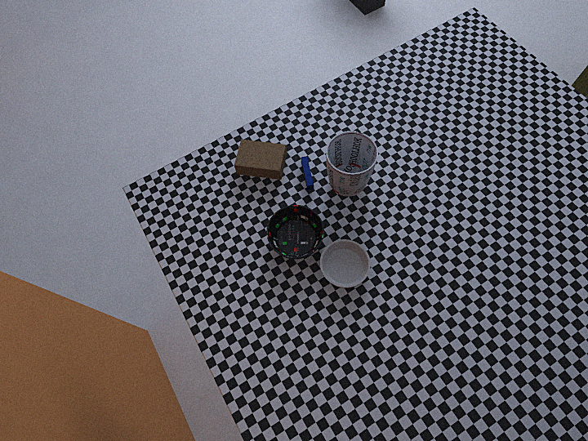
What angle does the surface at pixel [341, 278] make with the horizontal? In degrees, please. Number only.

1

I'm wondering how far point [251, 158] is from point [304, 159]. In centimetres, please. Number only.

9.6

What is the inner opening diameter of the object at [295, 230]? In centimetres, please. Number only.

9.2

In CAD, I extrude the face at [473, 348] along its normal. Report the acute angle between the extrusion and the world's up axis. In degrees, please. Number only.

0

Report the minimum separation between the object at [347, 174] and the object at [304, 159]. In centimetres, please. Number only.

2.8

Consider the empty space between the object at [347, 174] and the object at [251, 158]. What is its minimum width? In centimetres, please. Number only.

8.3

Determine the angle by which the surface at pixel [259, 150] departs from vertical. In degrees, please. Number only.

90

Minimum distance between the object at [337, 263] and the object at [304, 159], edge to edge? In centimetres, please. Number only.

11.6

